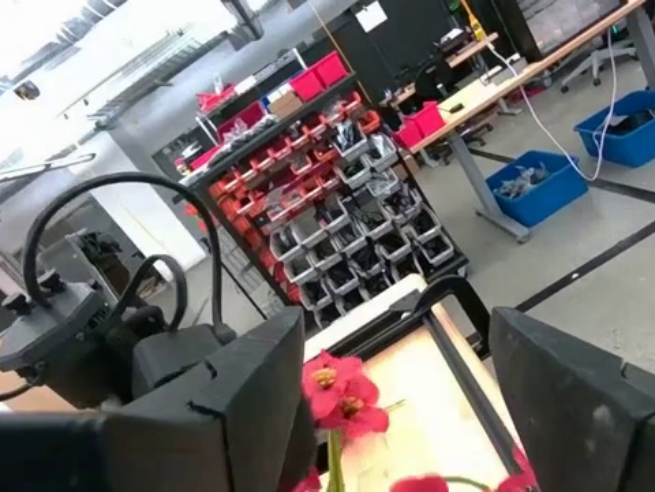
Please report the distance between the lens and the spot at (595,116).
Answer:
8.6 ft
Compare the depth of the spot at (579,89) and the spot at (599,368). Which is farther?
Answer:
The spot at (579,89)
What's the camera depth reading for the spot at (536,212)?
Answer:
7.8 ft
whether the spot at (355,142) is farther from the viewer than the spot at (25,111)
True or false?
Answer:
False
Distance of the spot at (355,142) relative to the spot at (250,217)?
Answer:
2.4 ft
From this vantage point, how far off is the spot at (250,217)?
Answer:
8.0 ft
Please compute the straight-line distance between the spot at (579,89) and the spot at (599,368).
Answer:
14.5 ft
